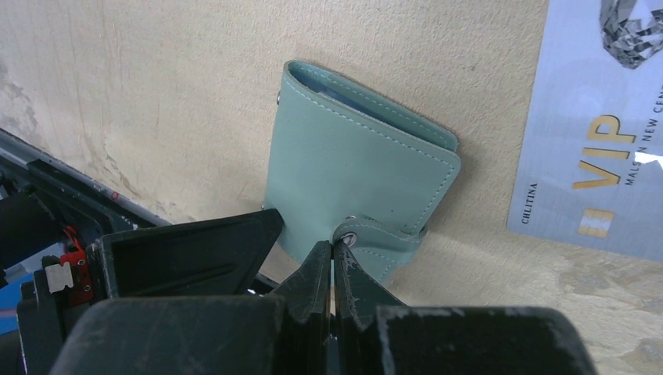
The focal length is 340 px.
1. How far is the spot at <467, 301> from where the picture was taken?
(A) 24.6 centimetres
(B) 7.5 centimetres
(C) 11.1 centimetres
(D) 16.5 centimetres
D
2. Give me the depth of the spot at <639, 38>.
(A) 2.2 centimetres
(B) 9.2 centimetres
(C) 4.5 centimetres
(D) 1.1 centimetres
B
3. The spot at <553, 327> is it farther from camera than the spot at <119, 235>?
(A) Yes
(B) No
B
4. Is the spot at <505, 198> farther from the camera than the spot at <422, 253>, or is it the other way around?
(A) the spot at <422, 253>
(B) the spot at <505, 198>
A
5. Tell me the distance from the viewpoint to the spot at <159, 194>.
(A) 48.6 centimetres
(B) 26.0 centimetres
B
6. Estimate the real-world distance between the spot at <159, 194> and the spot at <553, 327>.
(A) 27.8 centimetres
(B) 59.8 centimetres
A
7. How much is the distance from the spot at <505, 198> to the spot at <119, 235>?
(A) 49.5 centimetres
(B) 15.1 centimetres
(C) 27.3 centimetres
(D) 89.7 centimetres
B
